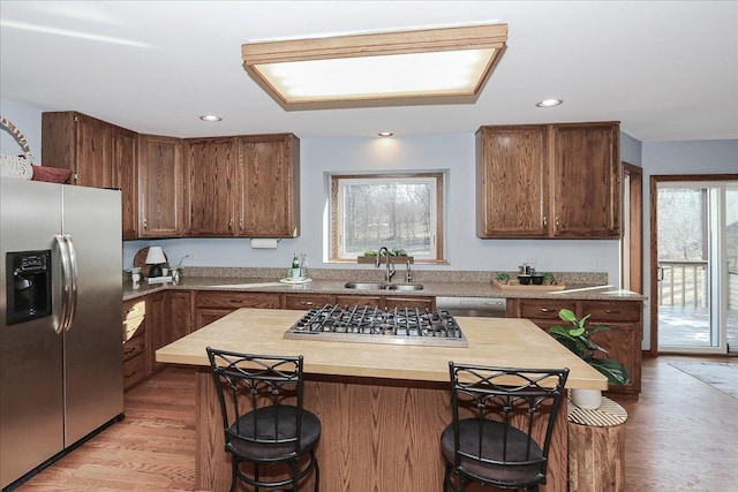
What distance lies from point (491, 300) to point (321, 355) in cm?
205

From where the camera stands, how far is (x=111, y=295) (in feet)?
8.97

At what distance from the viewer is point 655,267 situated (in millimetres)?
4246

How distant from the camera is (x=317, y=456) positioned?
191cm

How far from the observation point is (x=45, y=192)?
7.34 ft

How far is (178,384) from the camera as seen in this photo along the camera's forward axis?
3.53 m

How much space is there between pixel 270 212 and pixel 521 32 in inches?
108

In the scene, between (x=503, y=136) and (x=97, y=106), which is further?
(x=503, y=136)

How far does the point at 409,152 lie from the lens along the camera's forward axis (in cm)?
404

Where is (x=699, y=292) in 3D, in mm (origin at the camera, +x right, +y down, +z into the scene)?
(3893, 544, 4594)

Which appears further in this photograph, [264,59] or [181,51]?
[181,51]

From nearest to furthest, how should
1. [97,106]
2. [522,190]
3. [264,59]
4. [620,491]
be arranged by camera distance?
[264,59]
[620,491]
[97,106]
[522,190]

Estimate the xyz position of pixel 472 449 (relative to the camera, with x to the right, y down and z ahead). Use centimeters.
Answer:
(39, 77, 147)

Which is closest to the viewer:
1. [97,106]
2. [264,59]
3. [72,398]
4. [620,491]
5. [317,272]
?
[264,59]

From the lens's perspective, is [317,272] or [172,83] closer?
[172,83]

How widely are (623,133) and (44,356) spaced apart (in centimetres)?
508

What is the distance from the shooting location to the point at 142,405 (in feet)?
10.2

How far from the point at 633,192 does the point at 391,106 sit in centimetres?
303

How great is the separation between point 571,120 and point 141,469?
13.3 ft

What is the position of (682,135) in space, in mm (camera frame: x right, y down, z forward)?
(3172, -1121, 3949)

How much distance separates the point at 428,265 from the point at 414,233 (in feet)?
1.31

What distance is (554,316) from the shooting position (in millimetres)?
3250

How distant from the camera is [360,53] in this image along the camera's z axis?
157 centimetres
